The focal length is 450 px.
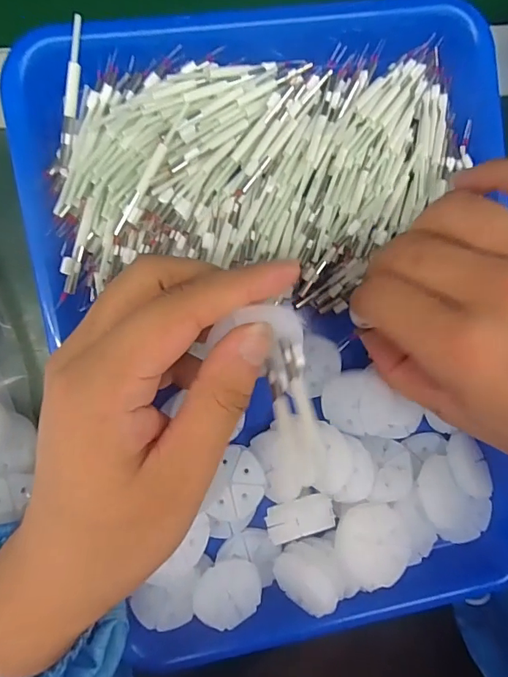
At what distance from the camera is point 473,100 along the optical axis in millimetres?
238

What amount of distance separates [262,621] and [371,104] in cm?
28.9

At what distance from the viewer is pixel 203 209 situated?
0.745 ft

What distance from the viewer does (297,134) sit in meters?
0.231

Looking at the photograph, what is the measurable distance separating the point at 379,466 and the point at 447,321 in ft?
0.394

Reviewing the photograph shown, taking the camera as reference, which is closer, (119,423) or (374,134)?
(119,423)

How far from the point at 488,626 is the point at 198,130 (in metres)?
0.328

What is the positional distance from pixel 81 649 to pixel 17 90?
0.258 metres

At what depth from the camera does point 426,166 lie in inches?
9.51

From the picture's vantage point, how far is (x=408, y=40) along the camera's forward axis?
0.243 meters

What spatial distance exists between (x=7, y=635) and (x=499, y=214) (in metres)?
0.245

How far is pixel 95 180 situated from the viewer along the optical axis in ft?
0.677

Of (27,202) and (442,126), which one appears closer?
(27,202)

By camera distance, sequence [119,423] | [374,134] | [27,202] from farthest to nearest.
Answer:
[374,134]
[27,202]
[119,423]

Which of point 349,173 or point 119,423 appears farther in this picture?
point 349,173

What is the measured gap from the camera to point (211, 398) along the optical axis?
156mm

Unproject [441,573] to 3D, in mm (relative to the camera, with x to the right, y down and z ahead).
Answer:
(112, 141, 275)

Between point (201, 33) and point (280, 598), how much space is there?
306mm

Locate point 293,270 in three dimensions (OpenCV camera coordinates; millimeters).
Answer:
(15, -26, 170)

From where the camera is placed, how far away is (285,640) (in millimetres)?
259

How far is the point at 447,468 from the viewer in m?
0.259

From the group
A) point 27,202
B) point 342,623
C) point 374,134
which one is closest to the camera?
point 27,202

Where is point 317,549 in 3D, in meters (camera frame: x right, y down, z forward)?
(0.035, 0.116, 0.253)
